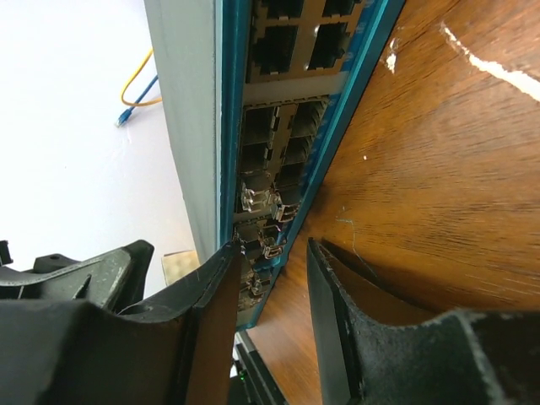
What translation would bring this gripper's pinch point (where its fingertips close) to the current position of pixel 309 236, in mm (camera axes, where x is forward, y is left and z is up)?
(12, -17, 4)

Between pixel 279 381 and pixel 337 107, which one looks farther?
pixel 279 381

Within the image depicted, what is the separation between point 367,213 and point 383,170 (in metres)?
0.018

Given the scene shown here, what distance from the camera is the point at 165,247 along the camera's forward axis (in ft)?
2.278

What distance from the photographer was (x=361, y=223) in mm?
113

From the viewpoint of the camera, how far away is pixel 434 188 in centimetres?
7.9

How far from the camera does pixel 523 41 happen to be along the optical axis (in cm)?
5.3

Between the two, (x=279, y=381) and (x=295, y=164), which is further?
(x=279, y=381)

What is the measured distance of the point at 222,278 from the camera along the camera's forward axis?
99 millimetres

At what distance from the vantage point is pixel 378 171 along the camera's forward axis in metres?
0.098

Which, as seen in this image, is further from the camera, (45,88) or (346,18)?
(45,88)

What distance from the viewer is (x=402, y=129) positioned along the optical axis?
8.4 cm

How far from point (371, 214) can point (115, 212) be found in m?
0.659

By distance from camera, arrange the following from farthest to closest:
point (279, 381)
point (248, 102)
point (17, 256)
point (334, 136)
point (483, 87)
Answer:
point (17, 256), point (279, 381), point (334, 136), point (248, 102), point (483, 87)

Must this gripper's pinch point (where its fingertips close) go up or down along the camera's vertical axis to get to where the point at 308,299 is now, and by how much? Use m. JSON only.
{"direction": "down", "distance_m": 0.033}

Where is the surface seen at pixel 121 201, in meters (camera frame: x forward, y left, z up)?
(0.666, 0.314, 0.013)

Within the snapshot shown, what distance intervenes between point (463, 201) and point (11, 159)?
0.761 metres

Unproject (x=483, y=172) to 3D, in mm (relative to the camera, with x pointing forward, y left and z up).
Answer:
(65, -41, 7)

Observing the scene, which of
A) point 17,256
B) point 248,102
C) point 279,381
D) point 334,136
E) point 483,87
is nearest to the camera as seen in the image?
point 483,87

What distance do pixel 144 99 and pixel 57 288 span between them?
529 millimetres

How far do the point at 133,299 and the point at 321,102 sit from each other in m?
0.215

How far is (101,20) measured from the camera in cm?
66.0

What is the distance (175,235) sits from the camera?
699 millimetres

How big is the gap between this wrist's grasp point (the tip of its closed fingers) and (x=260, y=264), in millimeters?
40

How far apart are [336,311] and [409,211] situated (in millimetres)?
33

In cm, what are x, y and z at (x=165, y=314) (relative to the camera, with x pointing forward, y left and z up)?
(6.9, 2.3, -2.2)

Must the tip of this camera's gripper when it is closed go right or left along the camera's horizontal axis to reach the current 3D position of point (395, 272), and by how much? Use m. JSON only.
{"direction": "right", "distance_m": 0.038}
